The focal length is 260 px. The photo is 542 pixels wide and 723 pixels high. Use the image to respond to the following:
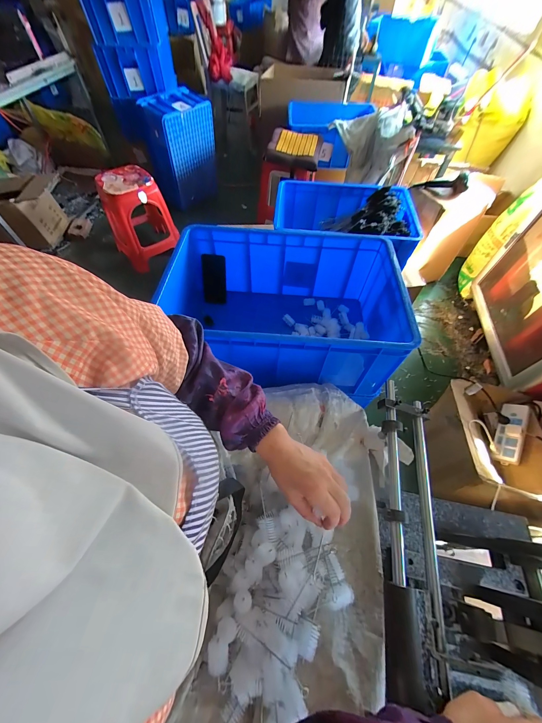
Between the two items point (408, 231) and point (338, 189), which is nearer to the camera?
point (408, 231)

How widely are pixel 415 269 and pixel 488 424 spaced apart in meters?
0.941

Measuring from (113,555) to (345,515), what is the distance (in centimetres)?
27.8

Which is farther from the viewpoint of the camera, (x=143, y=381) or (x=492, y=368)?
(x=492, y=368)

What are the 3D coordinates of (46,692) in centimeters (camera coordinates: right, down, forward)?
(-9.3, 13.6, 10.9)

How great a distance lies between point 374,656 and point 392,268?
786 millimetres

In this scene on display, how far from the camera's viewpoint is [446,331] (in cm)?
158.0

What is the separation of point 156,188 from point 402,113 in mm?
1616

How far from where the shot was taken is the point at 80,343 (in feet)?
0.608

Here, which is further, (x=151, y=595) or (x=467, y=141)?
(x=467, y=141)

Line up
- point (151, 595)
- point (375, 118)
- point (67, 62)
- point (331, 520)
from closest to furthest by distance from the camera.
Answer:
point (151, 595) < point (331, 520) < point (375, 118) < point (67, 62)

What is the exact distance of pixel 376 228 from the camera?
1.090 m

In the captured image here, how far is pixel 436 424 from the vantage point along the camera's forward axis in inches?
41.34

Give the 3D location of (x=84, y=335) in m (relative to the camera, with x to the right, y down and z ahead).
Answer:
(-0.131, -0.019, 0.187)

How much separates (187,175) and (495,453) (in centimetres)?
263.8

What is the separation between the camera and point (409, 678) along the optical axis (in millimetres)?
291

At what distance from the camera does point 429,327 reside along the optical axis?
161.7cm

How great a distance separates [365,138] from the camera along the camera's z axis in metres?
1.675

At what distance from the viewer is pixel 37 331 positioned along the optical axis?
0.557ft

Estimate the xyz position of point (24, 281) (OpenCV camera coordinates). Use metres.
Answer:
(-0.166, -0.054, 0.178)

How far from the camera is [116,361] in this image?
0.206 metres

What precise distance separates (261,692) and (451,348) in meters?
1.637

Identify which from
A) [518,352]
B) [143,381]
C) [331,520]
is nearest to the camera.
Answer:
[143,381]
